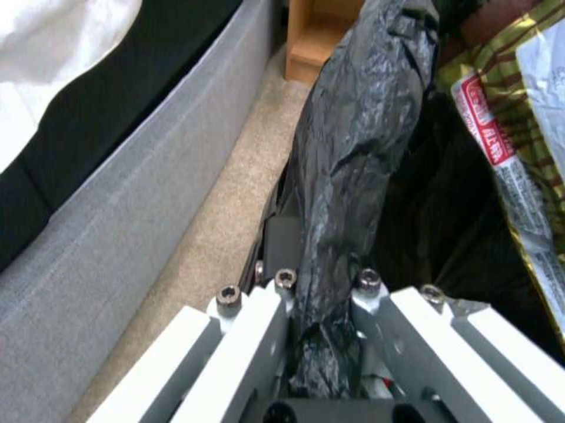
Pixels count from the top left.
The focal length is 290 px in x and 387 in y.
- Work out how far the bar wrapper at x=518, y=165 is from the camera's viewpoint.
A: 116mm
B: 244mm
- A
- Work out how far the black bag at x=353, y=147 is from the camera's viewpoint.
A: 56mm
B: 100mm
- B
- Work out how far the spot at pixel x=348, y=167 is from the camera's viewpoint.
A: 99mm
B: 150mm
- A
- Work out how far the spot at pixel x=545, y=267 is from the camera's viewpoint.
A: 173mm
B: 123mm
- B
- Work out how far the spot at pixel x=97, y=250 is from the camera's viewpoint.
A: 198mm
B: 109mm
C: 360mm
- C
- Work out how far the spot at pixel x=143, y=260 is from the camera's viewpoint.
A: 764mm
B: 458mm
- B
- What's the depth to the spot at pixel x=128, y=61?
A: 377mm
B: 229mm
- A
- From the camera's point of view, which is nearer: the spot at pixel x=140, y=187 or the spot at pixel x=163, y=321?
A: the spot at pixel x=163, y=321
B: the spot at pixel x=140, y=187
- B
